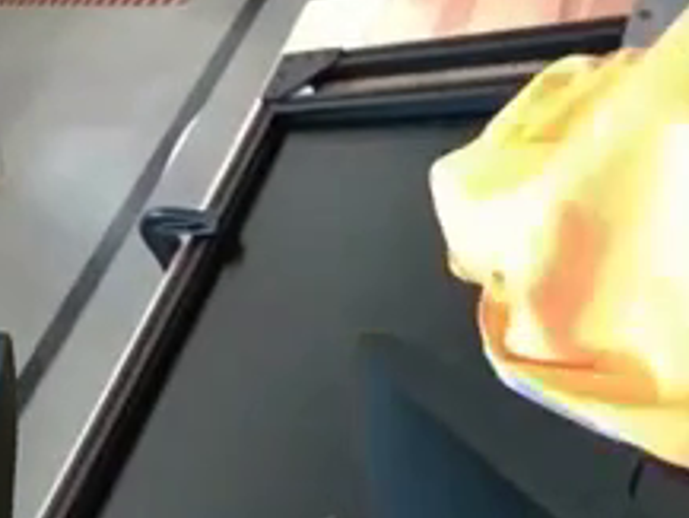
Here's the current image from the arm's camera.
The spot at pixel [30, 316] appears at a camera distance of 231 centimeters.
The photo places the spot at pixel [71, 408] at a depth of 205 centimeters.
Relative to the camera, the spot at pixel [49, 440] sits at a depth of 202 centimeters.
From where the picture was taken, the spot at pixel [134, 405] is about 76 centimeters away.
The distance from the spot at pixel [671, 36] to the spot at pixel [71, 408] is 173 centimeters.
